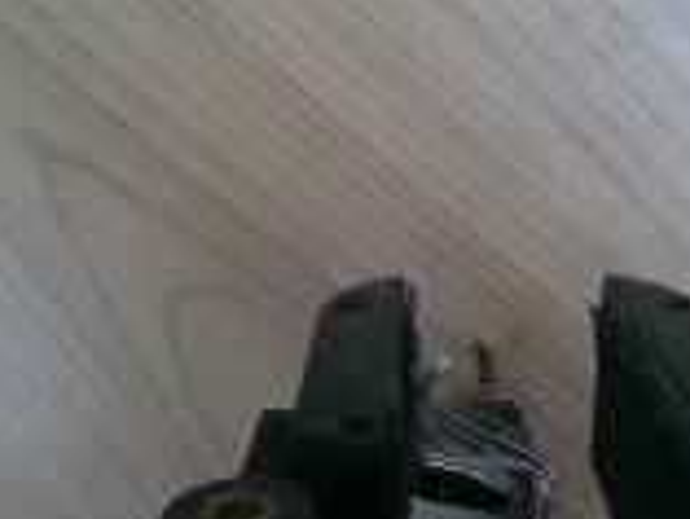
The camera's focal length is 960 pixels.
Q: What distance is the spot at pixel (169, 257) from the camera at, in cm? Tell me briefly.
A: I'd say 14 centimeters.
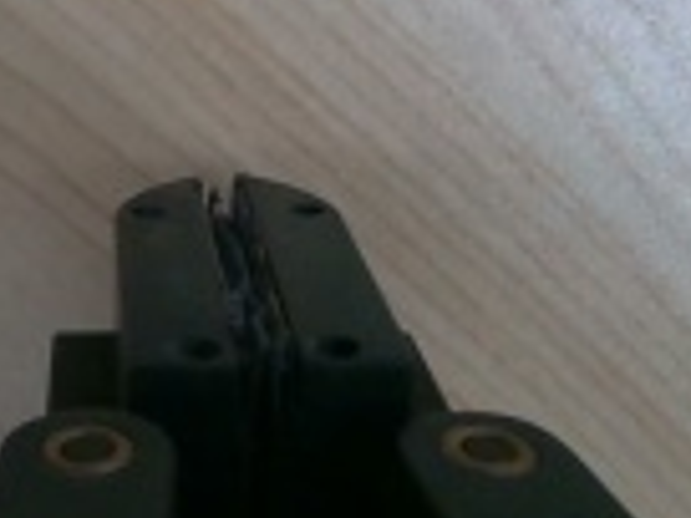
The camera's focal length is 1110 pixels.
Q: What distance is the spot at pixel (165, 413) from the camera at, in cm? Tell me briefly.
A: I'd say 8 centimeters.
